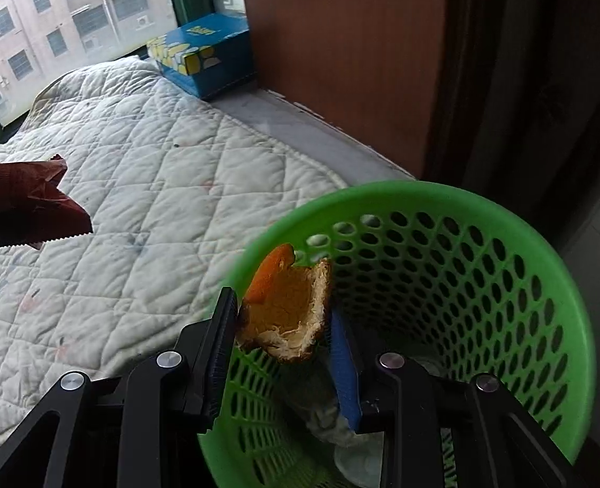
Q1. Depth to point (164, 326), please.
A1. Somewhere near 0.245 meters.

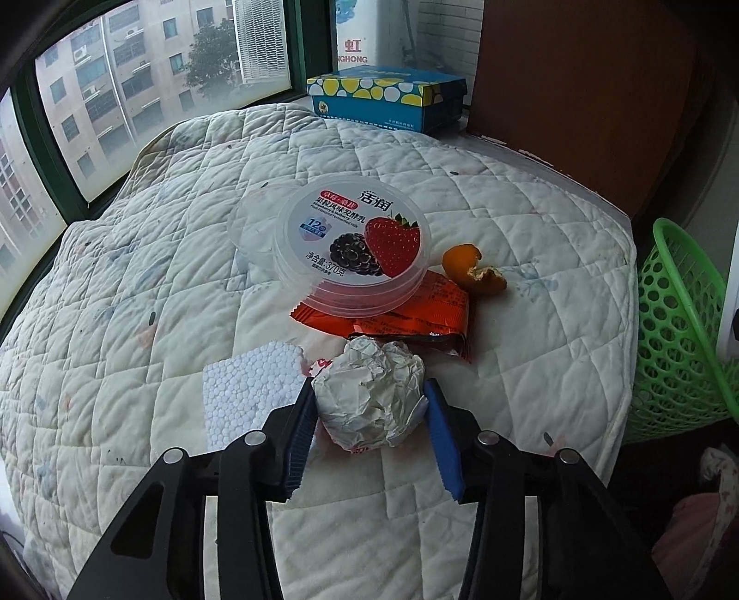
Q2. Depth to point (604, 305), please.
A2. Somewhere near 0.181 meters.

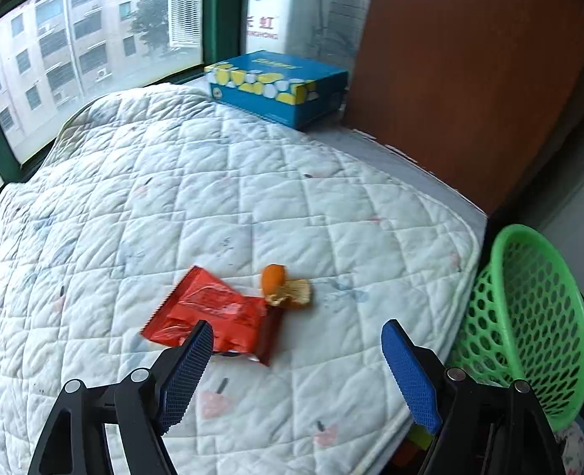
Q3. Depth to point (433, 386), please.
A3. Somewhere near 0.061 meters.

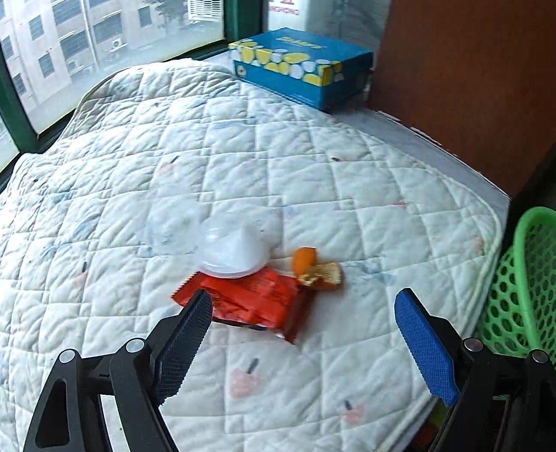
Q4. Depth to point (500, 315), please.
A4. Somewhere near 0.199 meters.

